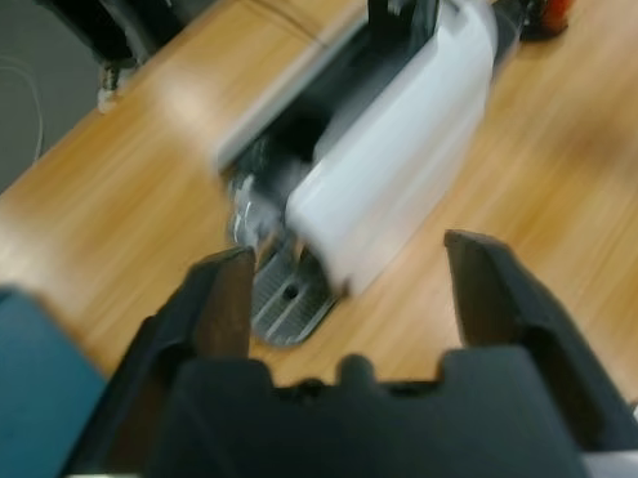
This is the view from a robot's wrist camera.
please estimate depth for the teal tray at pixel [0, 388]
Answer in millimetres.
403 mm
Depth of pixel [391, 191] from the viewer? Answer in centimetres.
25.2 cm
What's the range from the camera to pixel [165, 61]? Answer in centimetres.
55.0 cm
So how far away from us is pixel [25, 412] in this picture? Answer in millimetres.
390 mm
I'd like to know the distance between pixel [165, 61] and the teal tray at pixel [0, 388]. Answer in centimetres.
43.4 cm
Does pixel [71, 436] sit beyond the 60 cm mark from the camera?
no
